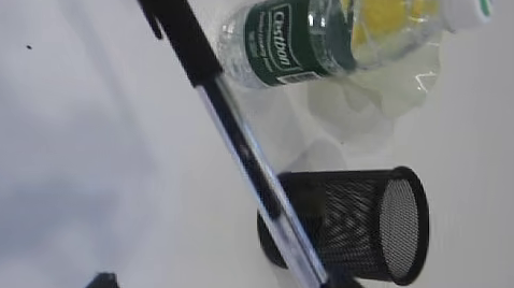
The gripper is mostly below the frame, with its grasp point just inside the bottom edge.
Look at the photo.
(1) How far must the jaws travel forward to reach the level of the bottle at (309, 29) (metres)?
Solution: 0.247
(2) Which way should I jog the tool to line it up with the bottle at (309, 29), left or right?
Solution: right
